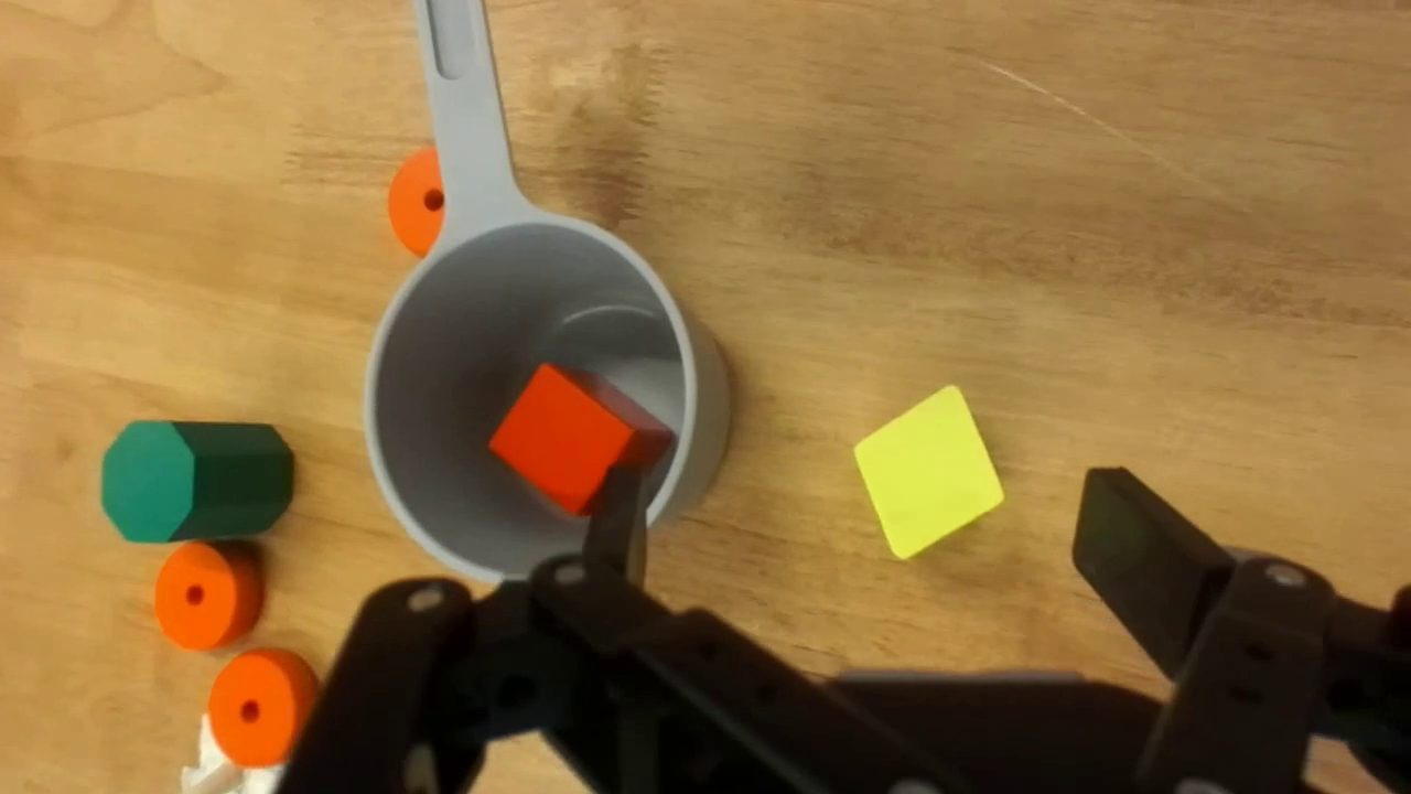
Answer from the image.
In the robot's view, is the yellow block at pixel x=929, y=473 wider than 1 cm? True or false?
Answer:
true
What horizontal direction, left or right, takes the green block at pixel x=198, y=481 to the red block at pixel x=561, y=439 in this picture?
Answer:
right
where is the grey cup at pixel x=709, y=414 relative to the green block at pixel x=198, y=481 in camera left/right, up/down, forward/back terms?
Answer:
right: 15.1 cm, up: 2.1 cm, back: 4.7 cm
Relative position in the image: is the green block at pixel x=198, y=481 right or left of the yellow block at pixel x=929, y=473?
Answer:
left
